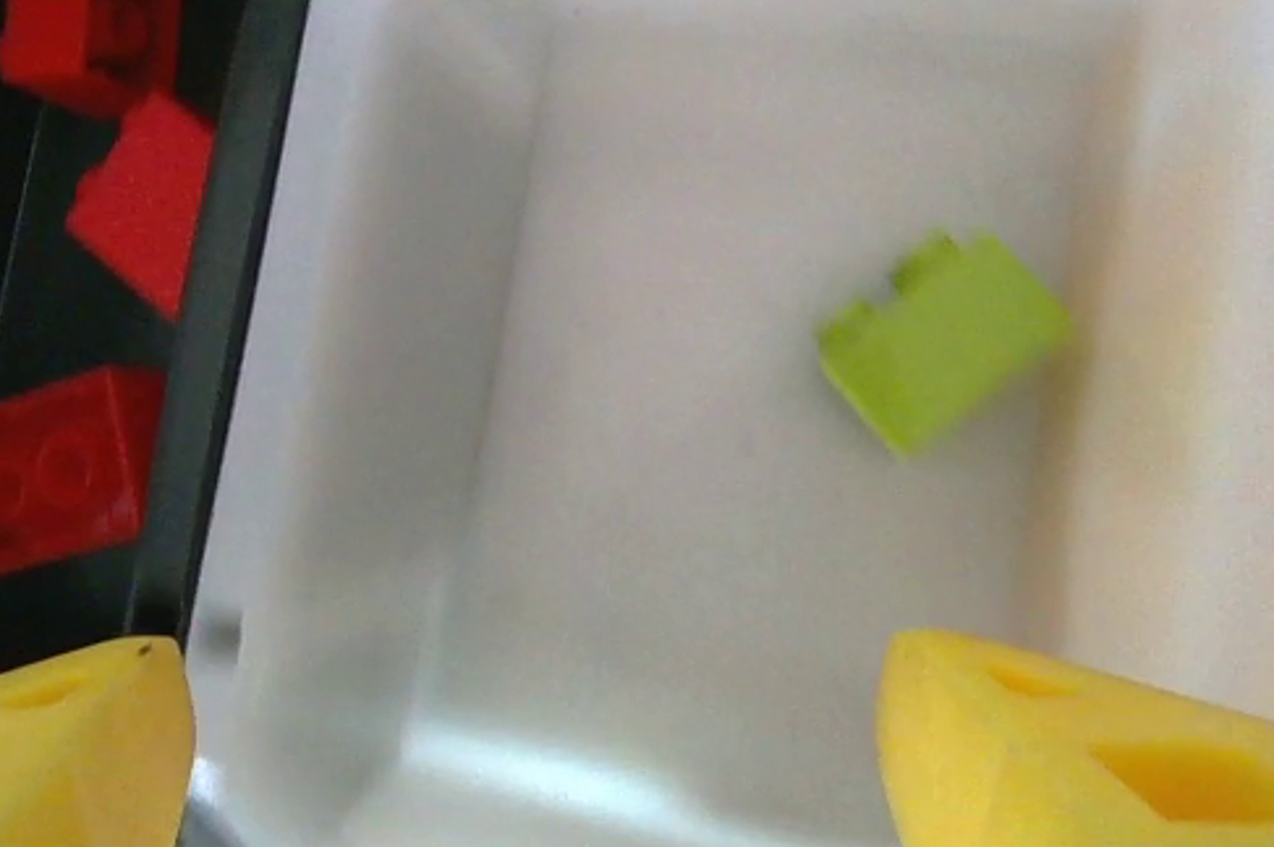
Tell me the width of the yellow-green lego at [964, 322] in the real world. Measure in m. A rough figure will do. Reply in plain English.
The yellow-green lego at [964, 322] measures 0.03 meters across.

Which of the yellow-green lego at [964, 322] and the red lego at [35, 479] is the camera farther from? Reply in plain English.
Measured from the camera, the farther of the yellow-green lego at [964, 322] and the red lego at [35, 479] is the red lego.

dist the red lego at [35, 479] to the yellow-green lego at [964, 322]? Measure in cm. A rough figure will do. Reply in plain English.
The estimated distance from the yellow-green lego at [964, 322] to the red lego at [35, 479] is 17 centimeters.

